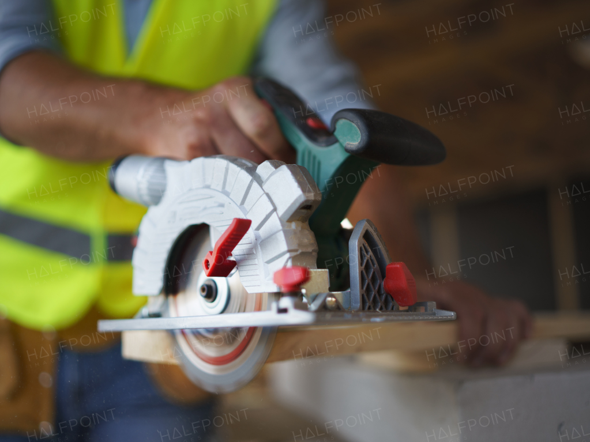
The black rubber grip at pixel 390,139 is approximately 35 millimeters in width.
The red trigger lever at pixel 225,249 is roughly 21 millimeters across.
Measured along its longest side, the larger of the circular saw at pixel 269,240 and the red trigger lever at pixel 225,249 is the circular saw.
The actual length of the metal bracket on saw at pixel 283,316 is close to 249 millimeters.
